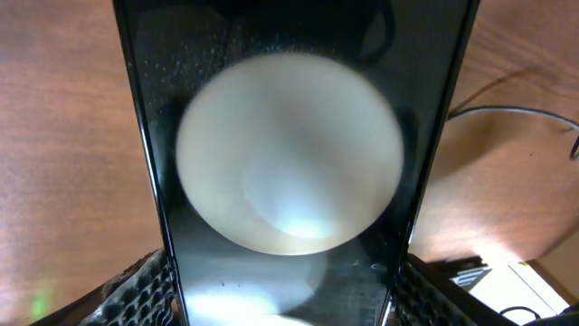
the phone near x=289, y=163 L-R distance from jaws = right 1 millimetre
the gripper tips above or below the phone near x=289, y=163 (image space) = below
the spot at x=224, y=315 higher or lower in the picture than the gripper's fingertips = lower
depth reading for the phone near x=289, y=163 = 73 millimetres
